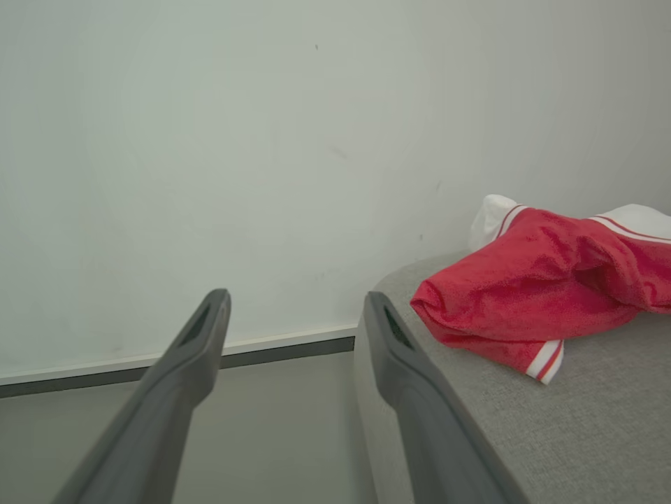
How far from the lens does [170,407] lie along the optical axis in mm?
65

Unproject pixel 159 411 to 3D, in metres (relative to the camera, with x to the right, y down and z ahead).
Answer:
(-0.035, 0.032, 0.063)

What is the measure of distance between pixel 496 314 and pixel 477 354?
0.04 metres

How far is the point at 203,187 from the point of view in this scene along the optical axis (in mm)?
549

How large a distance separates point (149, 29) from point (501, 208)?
19.71 inches

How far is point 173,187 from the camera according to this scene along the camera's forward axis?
541 mm

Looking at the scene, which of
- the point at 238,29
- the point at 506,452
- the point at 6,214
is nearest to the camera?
the point at 506,452

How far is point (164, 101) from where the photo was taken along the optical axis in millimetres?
482

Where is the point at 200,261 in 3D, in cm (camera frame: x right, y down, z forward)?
(-25.2, 1.9, 60.9)

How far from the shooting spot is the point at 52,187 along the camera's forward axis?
1.673 feet

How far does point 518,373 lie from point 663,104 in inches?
24.61

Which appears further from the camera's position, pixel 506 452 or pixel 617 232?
pixel 617 232

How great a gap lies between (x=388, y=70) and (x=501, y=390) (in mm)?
453

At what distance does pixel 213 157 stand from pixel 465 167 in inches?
16.63

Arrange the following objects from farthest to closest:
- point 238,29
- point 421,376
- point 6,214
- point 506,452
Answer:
point 6,214 → point 238,29 → point 506,452 → point 421,376

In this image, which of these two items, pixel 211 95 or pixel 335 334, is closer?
pixel 211 95

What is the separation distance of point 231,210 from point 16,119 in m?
0.36

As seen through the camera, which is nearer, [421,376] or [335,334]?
[421,376]

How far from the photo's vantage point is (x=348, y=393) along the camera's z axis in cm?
63.0

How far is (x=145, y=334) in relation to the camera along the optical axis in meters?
0.67

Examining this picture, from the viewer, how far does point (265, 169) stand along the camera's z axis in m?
0.55

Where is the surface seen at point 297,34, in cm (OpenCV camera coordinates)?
(-5.4, -30.6, 46.9)

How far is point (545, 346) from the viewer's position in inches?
9.37
